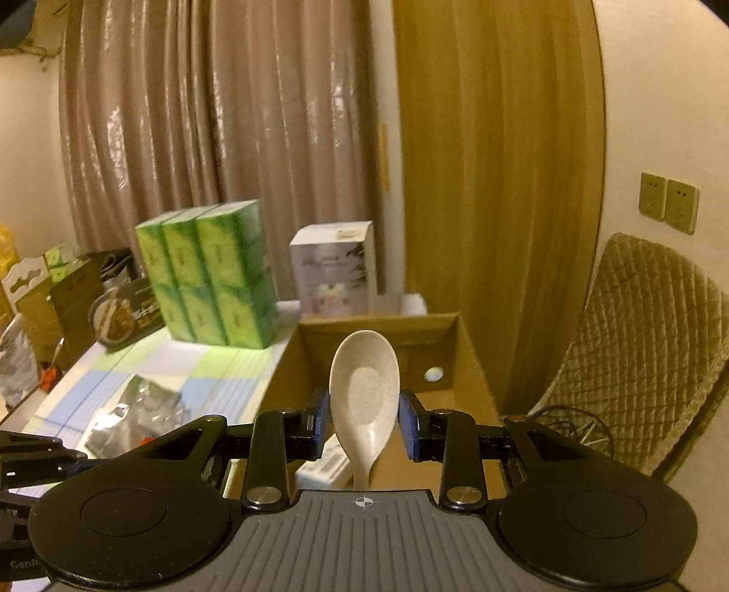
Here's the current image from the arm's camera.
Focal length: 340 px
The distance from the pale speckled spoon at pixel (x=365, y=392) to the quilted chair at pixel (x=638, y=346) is 63 cm.
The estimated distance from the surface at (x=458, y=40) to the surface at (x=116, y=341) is 97 cm.
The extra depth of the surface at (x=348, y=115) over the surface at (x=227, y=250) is 72 cm.
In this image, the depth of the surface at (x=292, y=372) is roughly 40 cm.
